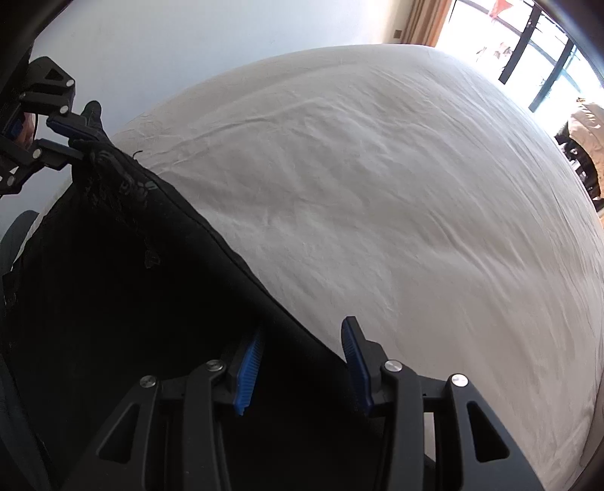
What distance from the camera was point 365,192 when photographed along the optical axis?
7.48 inches

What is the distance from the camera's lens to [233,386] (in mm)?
65

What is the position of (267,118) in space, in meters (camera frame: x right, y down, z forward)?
(-0.036, -0.152, 0.214)

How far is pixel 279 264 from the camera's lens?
16.9cm

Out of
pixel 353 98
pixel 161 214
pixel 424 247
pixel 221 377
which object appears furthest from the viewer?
pixel 353 98

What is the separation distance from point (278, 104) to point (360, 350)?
26.1 centimetres

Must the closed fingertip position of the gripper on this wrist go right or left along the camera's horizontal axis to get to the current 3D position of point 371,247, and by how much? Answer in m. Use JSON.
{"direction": "right", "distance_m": 0.054}

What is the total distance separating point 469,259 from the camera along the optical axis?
177mm

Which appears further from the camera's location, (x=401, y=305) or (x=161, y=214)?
(x=401, y=305)

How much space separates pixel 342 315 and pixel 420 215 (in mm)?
115

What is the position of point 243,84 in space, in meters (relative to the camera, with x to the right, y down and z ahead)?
(-0.077, -0.233, 0.236)

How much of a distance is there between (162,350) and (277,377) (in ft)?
0.280

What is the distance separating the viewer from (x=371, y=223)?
182 millimetres

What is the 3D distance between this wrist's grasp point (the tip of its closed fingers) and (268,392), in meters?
0.058

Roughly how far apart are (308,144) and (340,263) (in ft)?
0.397

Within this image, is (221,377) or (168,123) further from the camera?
(168,123)

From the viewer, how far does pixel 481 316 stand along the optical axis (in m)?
0.161

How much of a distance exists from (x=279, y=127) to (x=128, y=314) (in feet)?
0.728

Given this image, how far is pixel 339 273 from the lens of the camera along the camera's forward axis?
169 mm

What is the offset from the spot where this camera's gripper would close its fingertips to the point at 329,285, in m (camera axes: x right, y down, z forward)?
(0.019, -0.019, 0.036)

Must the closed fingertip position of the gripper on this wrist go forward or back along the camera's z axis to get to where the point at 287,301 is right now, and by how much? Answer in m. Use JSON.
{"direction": "forward", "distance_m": 0.032}

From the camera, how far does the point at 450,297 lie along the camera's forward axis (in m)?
0.166

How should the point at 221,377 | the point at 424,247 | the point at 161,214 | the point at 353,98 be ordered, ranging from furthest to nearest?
the point at 353,98 → the point at 424,247 → the point at 161,214 → the point at 221,377

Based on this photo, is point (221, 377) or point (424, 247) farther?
point (424, 247)

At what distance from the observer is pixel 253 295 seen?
0.112 meters

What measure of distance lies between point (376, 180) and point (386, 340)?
0.137 metres

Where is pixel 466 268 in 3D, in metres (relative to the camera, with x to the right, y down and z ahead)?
(0.151, 0.007, 0.174)
